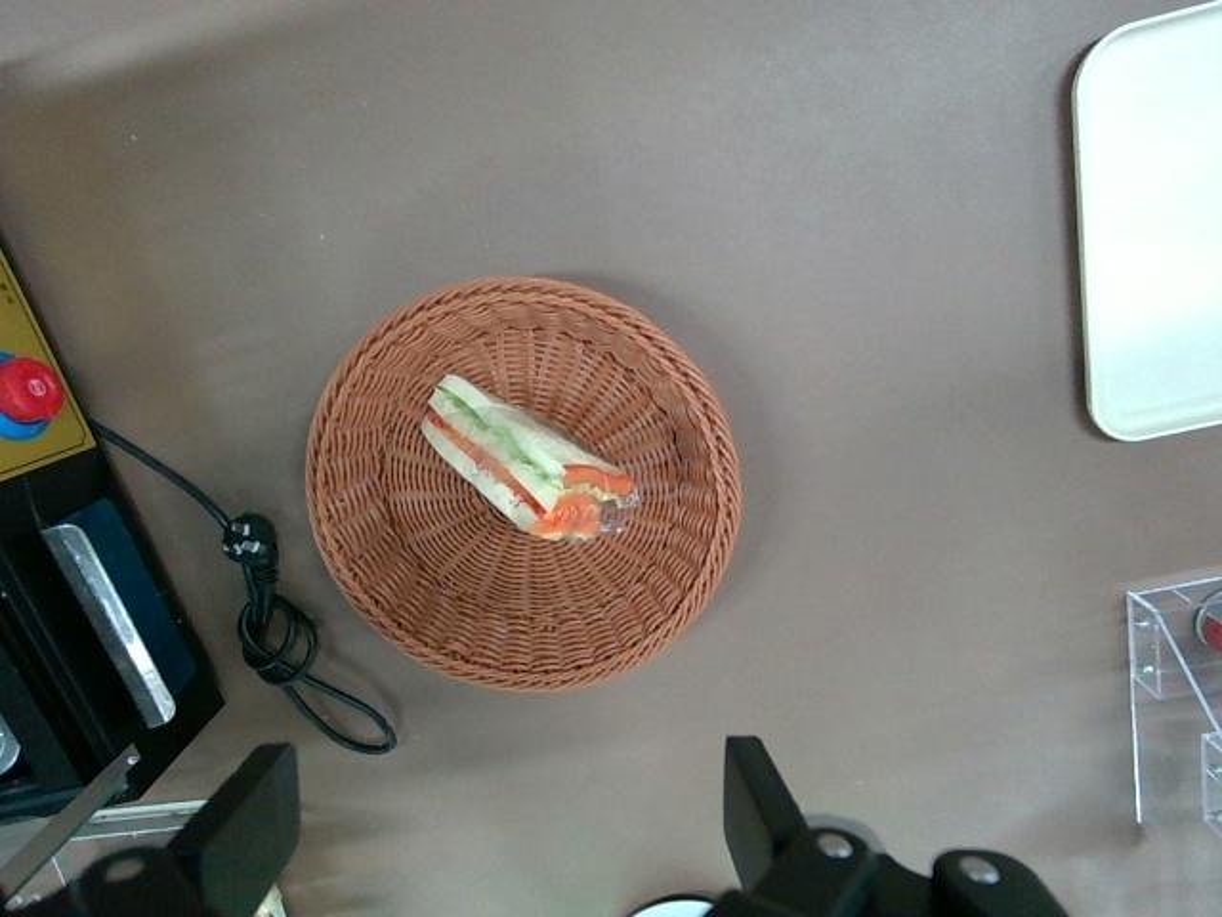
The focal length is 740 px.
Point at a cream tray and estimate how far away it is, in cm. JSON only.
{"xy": [1156, 230], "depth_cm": 47.9}
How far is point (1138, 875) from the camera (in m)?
0.633
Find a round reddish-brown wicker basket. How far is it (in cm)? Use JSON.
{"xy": [384, 556], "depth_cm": 54.0}
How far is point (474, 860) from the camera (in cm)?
65.2
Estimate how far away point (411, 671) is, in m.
0.598
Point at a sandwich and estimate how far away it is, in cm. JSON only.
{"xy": [527, 461], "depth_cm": 42.9}
